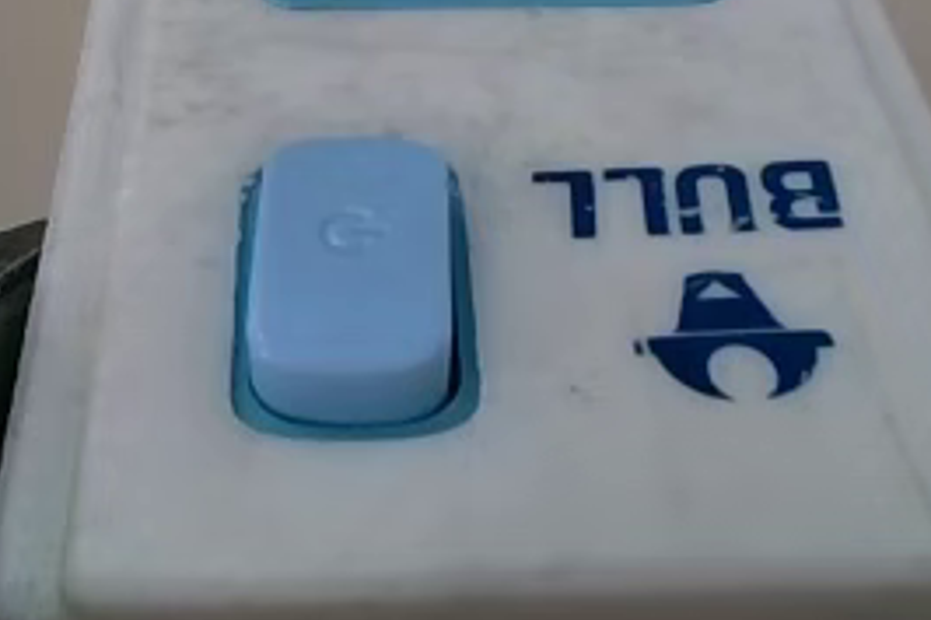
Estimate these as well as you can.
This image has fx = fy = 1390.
Q1. How wide is the small blue switch at [351, 281], so I know how far to open the claw? Tell me briefly.
A1. The small blue switch at [351, 281] has a width of 0.4 inches.

Q2. Report the depth value at the small blue switch at [351, 281]. Tell me briefly.
A2. From the lens, the small blue switch at [351, 281] is about 2.8 inches away.

